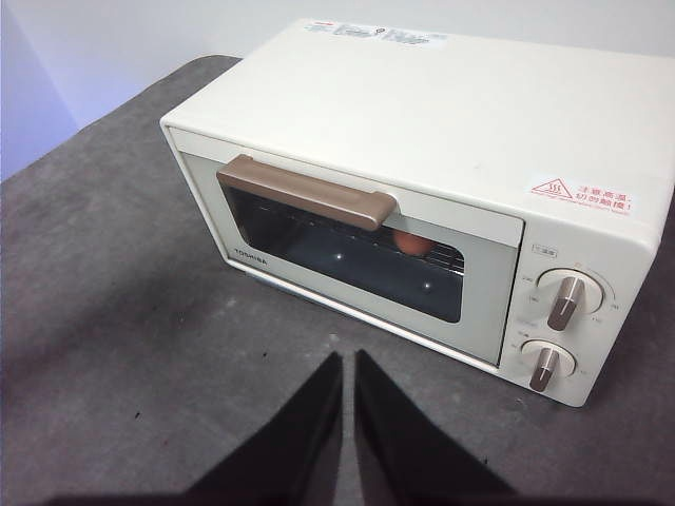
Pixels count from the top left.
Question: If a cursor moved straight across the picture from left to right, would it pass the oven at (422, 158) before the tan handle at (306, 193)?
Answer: no

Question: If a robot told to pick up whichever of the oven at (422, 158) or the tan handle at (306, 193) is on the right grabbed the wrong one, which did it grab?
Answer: the tan handle

